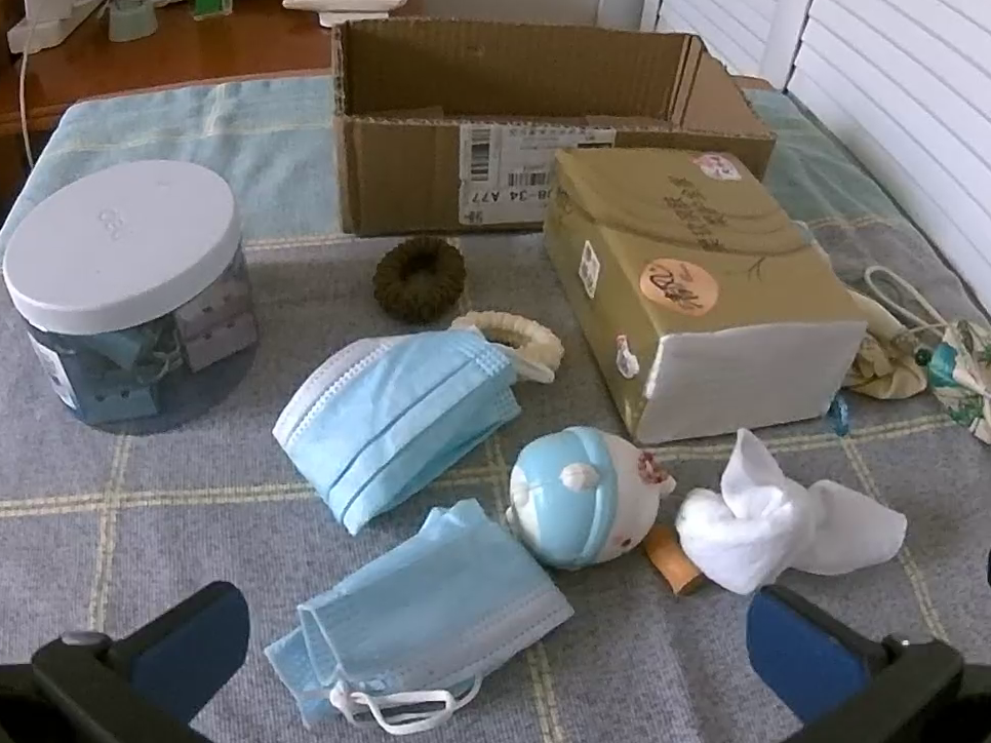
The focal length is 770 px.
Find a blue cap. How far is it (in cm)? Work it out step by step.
Location: (581, 501)
Edges: (514, 463), (645, 535)
Apparent size = √((645 - 514)² + (535 - 463)²) = 149 px
Physical size ≈ 4.9 cm
Distance = focal length · physical size / apparent size = 770 · 4.9 / 149 = 25.3 cm
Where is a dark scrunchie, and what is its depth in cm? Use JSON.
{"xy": [422, 280], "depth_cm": 35.2}
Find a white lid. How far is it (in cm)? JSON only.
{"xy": [129, 296], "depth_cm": 23.9}
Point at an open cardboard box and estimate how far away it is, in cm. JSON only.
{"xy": [540, 131], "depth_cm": 34.3}
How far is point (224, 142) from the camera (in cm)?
43.9
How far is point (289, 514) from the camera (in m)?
0.268
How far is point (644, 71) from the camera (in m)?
0.457
